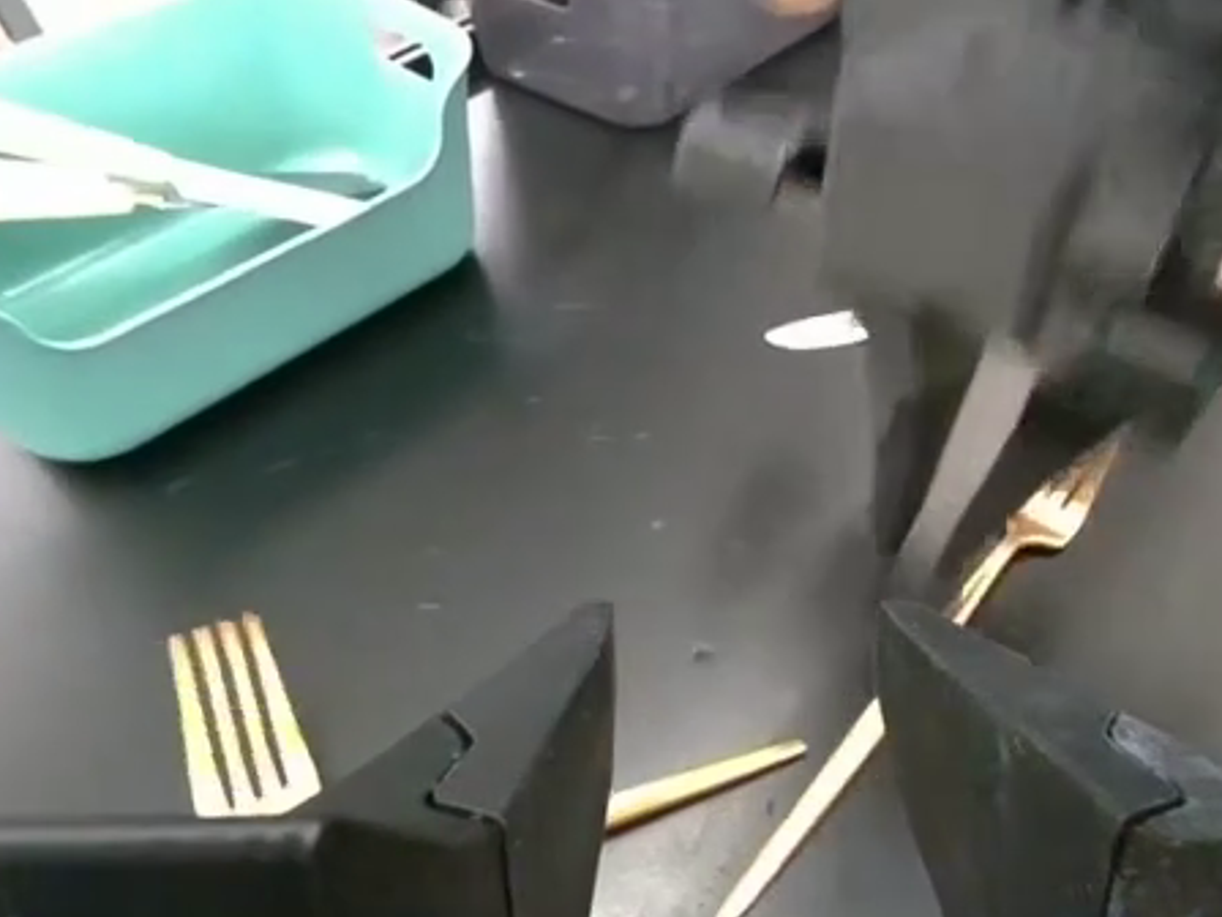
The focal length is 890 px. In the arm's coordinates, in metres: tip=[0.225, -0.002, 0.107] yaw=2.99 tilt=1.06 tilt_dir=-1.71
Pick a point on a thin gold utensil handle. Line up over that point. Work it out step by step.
Thin gold utensil handle: pixel (642, 803)
Spot straight below the gripper: (724, 914)
Error right in the image ≈ -0.019 m
Error up in the image ≈ 0.025 m
Image right, in the arm's axes = (cos(yaw), sin(yaw)) = (cos(2.99), sin(2.99)) = (-0.989, 0.151)
Image up, in the arm's axes = (-sin(yaw), cos(yaw)) = (-0.151, -0.989)
Move = error right × image right + error up × image up = -0.019 × (-0.989, 0.151) + 0.025 × (-0.151, -0.989) = (0.015, -0.028) m
Target = tip + move = (0.225, -0.002) + (0.015, -0.028) = (0.240, -0.030) m
Distance to move = √(0.015² + (-0.028)²) = 0.032 m
Lined up before the move (within 0.02 m)? 0.032 ≥ 0.02, so no
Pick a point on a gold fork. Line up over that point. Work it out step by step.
Gold fork: pixel (1043, 525)
Spot straight below the gripper: (724, 914)
Error right in the image ≈ 0.097 m
Error up in the image ≈ 0.104 m
Image right, in the arm's axes = (cos(yaw), sin(yaw)) = (cos(2.99), sin(2.99)) = (-0.989, 0.151)
Image up, in the arm's axes = (-sin(yaw), cos(yaw)) = (-0.151, -0.989)
Move = error right × image right + error up × image up = 0.097 × (-0.989, 0.151) + 0.104 × (-0.151, -0.989) = (-0.112, -0.088) m
Target = tip + move = (0.225, -0.002) + (-0.112, -0.088) = (0.113, -0.090) m
Distance to move = √((-0.112)² + (-0.088)²) = 0.142 m
Lined up before the move (within 0.02 m)? 0.142 ≥ 0.02, so no
